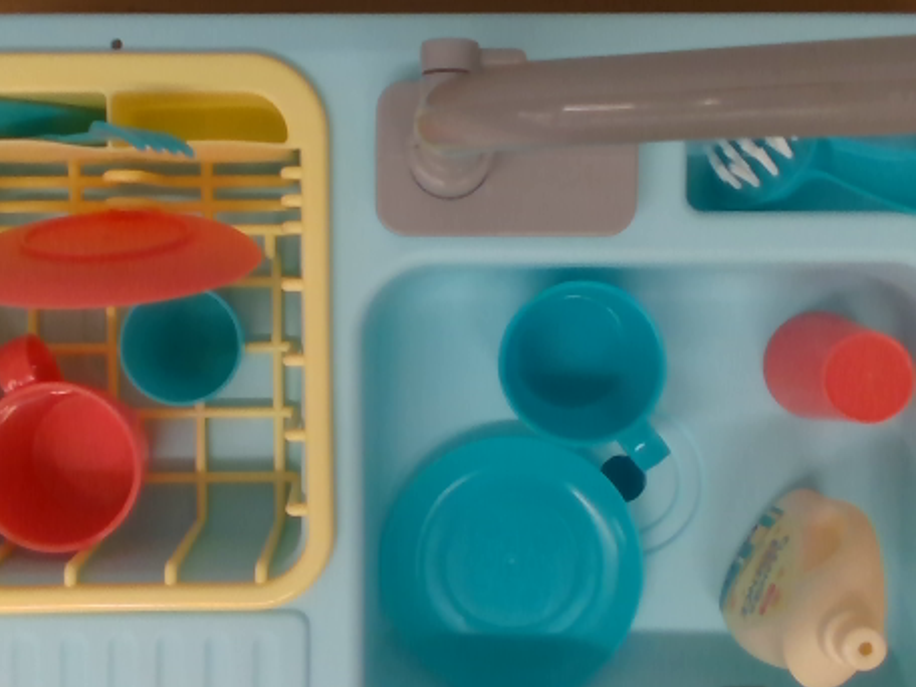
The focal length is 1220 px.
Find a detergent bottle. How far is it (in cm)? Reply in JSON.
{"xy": [802, 583], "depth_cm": 40.0}
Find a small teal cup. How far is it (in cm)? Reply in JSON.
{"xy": [179, 348], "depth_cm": 43.5}
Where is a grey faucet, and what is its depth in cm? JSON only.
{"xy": [716, 91], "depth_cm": 22.8}
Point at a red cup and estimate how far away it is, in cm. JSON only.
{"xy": [836, 366], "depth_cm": 40.9}
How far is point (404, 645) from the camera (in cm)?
46.4
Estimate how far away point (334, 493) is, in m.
0.405
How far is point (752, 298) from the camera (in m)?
0.462
